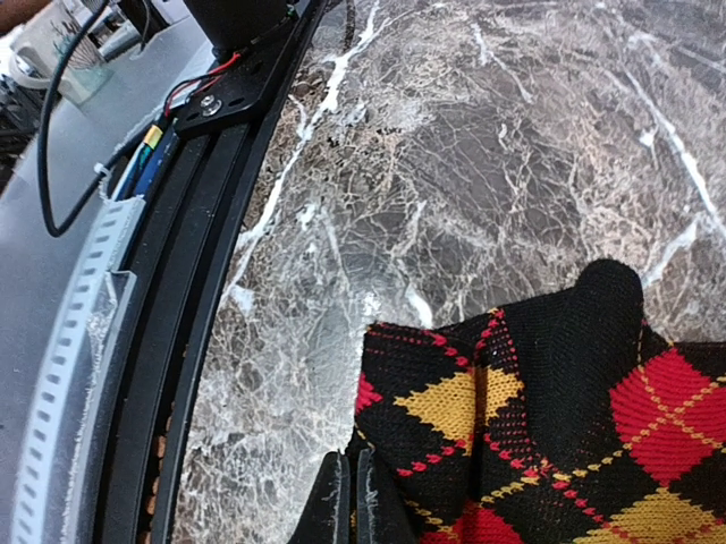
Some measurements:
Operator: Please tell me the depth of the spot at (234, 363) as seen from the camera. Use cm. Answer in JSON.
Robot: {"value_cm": 13.3}
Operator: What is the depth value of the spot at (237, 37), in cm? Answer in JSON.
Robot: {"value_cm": 22.3}
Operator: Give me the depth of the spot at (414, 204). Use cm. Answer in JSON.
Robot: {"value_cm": 13.8}
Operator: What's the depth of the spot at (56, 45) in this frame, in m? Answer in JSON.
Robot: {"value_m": 0.327}
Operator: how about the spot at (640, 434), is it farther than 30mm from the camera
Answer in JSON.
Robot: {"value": true}
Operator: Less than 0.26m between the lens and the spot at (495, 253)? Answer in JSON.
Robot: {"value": true}
